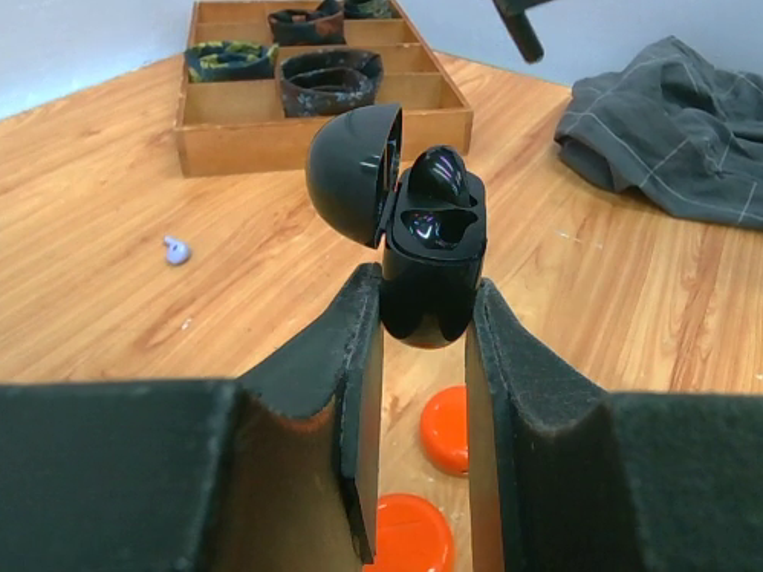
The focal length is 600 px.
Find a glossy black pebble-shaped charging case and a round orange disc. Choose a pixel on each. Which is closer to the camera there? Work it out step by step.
Glossy black pebble-shaped charging case: pixel (428, 213), depth ≈ 11.9 cm
Round orange disc: pixel (445, 412), depth ≈ 31.8 cm
Depths: 11.9 < 31.8
Closer: glossy black pebble-shaped charging case
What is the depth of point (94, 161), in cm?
53.0
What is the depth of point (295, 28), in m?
0.65
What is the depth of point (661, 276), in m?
0.45
